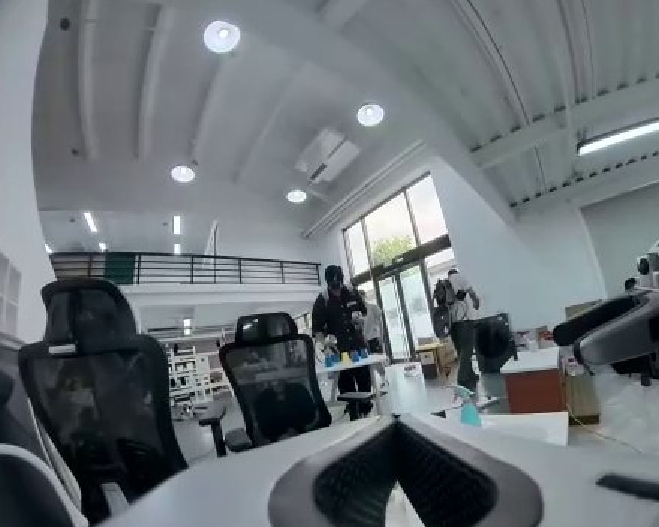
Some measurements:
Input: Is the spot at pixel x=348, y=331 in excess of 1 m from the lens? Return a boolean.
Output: True
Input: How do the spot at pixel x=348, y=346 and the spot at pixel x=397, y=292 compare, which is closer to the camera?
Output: The spot at pixel x=348, y=346 is nearer.
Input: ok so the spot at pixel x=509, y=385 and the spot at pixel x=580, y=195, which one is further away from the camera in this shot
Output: Farther: the spot at pixel x=580, y=195
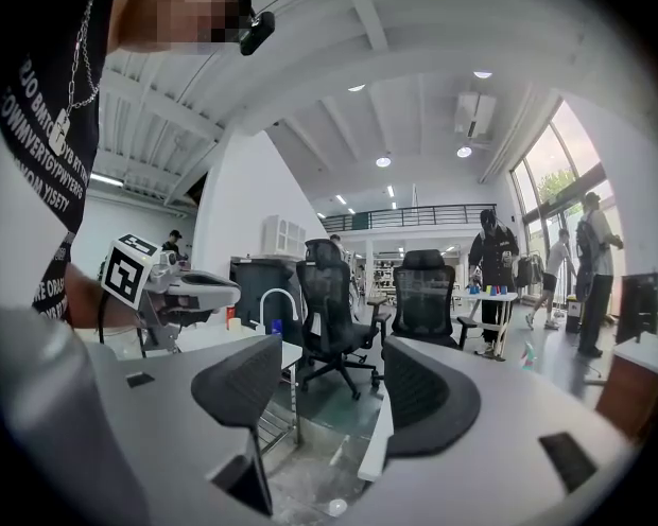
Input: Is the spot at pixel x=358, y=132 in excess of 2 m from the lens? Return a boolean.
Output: True
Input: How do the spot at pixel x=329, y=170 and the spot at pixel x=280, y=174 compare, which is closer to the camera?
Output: The spot at pixel x=280, y=174 is nearer.
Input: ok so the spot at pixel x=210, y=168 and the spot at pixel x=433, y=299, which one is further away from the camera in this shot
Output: Farther: the spot at pixel x=210, y=168
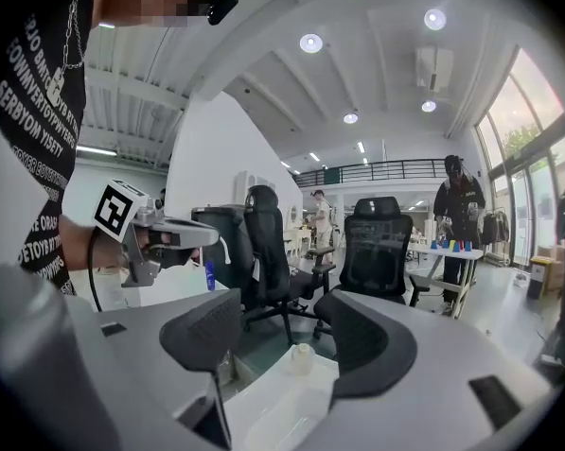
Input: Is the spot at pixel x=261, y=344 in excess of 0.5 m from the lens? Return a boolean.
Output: True
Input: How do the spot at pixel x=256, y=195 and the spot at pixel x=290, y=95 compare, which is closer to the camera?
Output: The spot at pixel x=256, y=195 is nearer.
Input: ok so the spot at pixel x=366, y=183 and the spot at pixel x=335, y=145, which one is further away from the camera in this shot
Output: Farther: the spot at pixel x=335, y=145
